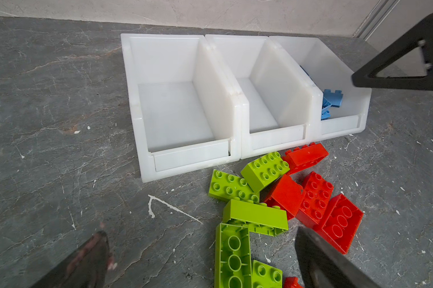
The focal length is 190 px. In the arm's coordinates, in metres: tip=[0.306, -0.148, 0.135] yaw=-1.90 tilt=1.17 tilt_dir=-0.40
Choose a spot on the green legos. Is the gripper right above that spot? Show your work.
Green legos: at (254, 215)
Going straight down, the gripper lands at: (181, 277)
Gap right in the picture ≈ 0.072 m
Gap up in the picture ≈ 0.049 m
Picture right, in the arm's axes = (cos(yaw), sin(yaw)) = (cos(-1.90), sin(-1.90)) = (-0.323, -0.946)
Picture up, in the arm's axes = (-sin(yaw), cos(yaw)) = (0.946, -0.323)
Move = gap right × picture right + gap up × picture up = 0.072 × (-0.323, -0.946) + 0.049 × (0.946, -0.323) = (0.023, -0.084) m
Goal = tip + move = (0.306, -0.148) + (0.023, -0.084) = (0.329, -0.232) m
Distance to move = √(0.023² + (-0.084)²) = 0.087 m
Lined up (within 0.02 m)? 0.087 ≥ 0.02, so no
